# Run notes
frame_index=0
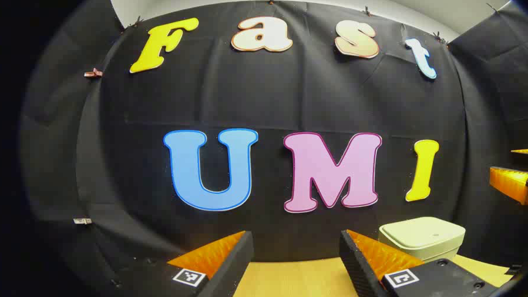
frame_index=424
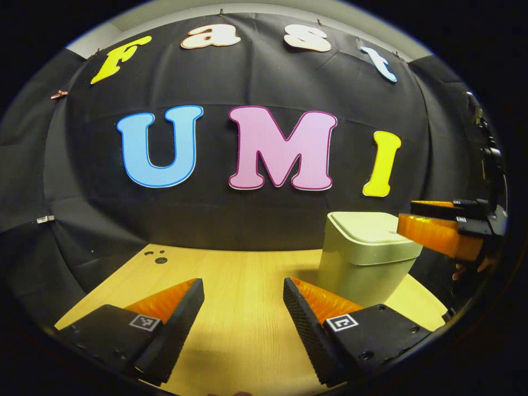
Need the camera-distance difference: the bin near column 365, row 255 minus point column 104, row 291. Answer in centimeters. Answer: -5.6
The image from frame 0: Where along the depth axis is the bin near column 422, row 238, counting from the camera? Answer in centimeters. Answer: 26.8
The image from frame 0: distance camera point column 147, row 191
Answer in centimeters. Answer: 63.3
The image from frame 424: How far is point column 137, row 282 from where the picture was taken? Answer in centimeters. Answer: 41.7
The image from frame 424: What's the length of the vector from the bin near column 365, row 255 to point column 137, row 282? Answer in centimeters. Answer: 66.0
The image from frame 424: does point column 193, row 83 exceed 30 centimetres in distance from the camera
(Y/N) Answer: Y.
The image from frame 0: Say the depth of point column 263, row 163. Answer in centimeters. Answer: 59.8
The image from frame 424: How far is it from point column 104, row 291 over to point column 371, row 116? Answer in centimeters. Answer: 114.0
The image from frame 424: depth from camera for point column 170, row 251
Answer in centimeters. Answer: 67.4
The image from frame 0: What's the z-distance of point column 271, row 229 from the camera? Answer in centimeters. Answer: 62.0
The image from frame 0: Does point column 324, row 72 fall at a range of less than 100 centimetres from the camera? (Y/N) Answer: Y.
